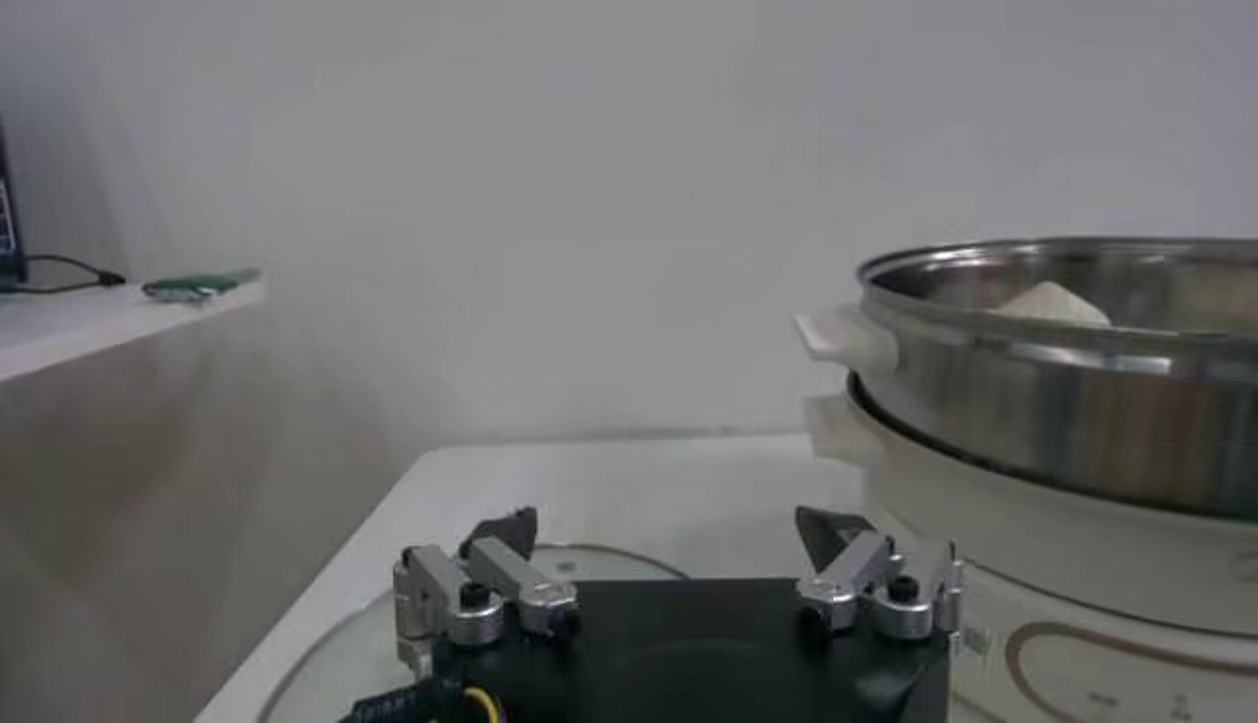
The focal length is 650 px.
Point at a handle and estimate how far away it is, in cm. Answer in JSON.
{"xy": [846, 336], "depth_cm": 35.0}
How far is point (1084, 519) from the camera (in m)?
0.269
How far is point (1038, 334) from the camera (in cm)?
26.2
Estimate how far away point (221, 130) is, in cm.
65.8
